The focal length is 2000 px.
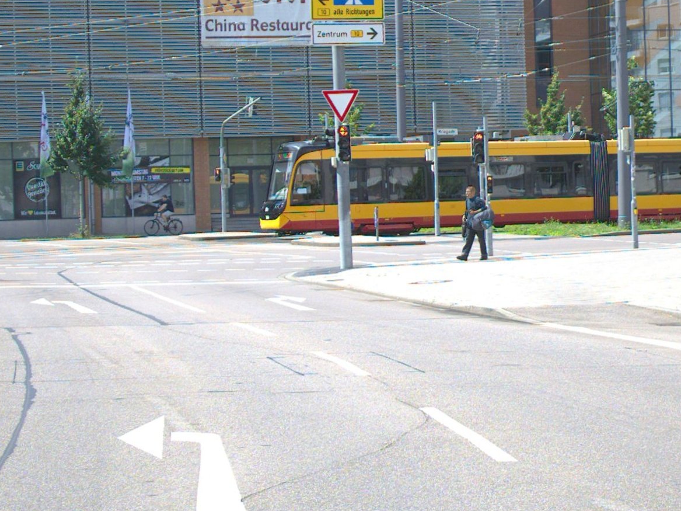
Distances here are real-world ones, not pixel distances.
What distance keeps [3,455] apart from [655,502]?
4313 mm

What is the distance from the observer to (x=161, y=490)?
1081cm

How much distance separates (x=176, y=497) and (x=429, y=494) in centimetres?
133

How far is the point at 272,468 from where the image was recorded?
11609 millimetres

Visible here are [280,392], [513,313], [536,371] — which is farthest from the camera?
[513,313]

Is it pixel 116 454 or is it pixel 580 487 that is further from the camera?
pixel 116 454

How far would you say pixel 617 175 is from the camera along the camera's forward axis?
7466 centimetres

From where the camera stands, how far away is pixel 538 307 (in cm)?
2810

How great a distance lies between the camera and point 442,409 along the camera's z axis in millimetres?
14912

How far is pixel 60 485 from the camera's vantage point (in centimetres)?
1103

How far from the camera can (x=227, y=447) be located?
12.7 meters

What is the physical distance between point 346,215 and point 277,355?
163 feet

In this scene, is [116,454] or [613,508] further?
[116,454]

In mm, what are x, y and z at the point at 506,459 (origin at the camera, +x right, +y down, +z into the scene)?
(993, 1213, 11994)

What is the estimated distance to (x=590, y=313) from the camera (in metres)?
26.8

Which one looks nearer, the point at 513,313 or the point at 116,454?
the point at 116,454

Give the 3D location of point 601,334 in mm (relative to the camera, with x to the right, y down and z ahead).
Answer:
(3089, 931, 23590)

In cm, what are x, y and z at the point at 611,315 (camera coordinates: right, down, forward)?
(362, 80, 2658)

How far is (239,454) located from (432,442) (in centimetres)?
128

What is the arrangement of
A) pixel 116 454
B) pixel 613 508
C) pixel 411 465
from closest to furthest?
pixel 613 508 < pixel 411 465 < pixel 116 454

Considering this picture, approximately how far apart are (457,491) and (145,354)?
10546 millimetres

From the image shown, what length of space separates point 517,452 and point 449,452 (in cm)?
42

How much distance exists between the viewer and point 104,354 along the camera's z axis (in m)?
20.8
